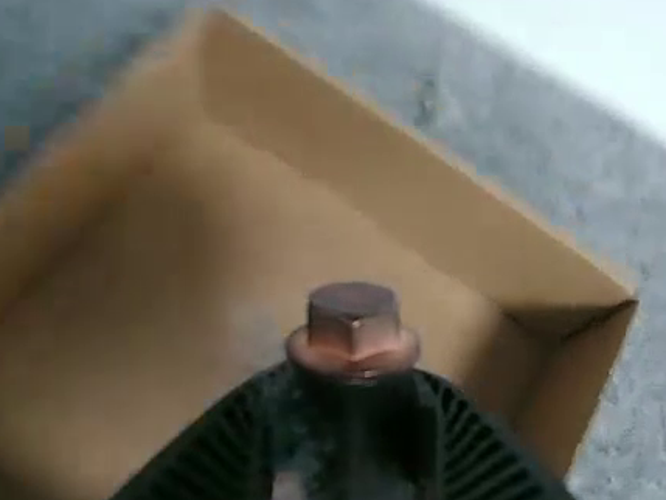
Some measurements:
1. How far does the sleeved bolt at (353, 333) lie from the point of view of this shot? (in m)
0.106
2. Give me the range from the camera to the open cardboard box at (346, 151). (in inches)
9.3
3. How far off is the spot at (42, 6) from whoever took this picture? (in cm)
27.2
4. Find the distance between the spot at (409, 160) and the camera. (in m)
0.222
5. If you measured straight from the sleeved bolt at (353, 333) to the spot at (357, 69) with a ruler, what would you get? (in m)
0.208
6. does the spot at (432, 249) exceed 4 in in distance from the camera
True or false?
true
